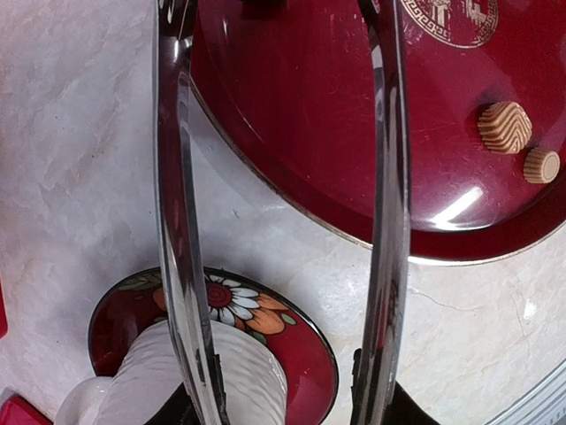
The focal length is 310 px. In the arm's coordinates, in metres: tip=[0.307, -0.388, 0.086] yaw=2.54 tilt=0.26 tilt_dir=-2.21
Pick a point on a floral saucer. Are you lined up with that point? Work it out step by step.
Floral saucer: pixel (240, 303)
Going straight down, the gripper lands at: (285, 294)
Error right in the image ≈ -0.024 m
Error up in the image ≈ -0.009 m
Image right, in the arm's axes = (cos(yaw), sin(yaw)) = (cos(2.54), sin(2.54)) = (-0.824, 0.566)
Image up, in the arm's axes = (-sin(yaw), cos(yaw)) = (-0.566, -0.824)
Move = error right · image right + error up · image up = -0.024 · (-0.824, 0.566) + (-0.009) · (-0.566, -0.824) = (0.025, -0.006) m
New position = tip + move = (0.307, -0.388) + (0.025, -0.006) = (0.332, -0.394) m
Length of the move = √(0.025² + (-0.006)²) = 0.026 m
Lined up (within 0.02 m)? 0.026 ≥ 0.02, so no
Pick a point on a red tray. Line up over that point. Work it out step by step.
Red tray: pixel (281, 70)
Going straight down, the gripper lands at: (285, 294)
Error right in the image ≈ 0.002 m
Error up in the image ≈ 0.109 m
Image right, in the arm's axes = (cos(yaw), sin(yaw)) = (cos(2.54), sin(2.54)) = (-0.824, 0.566)
Image up, in the arm's axes = (-sin(yaw), cos(yaw)) = (-0.566, -0.824)
Move = error right · image right + error up · image up = 0.002 · (-0.824, 0.566) + 0.109 · (-0.566, -0.824) = (-0.063, -0.089) m
New position = tip + move = (0.307, -0.388) + (-0.063, -0.089) = (0.244, -0.477) m
Length of the move = √((-0.063)² + (-0.089)²) = 0.109 m
Lined up to begin with (within 0.02 m)? 0.109 ≥ 0.02, so no
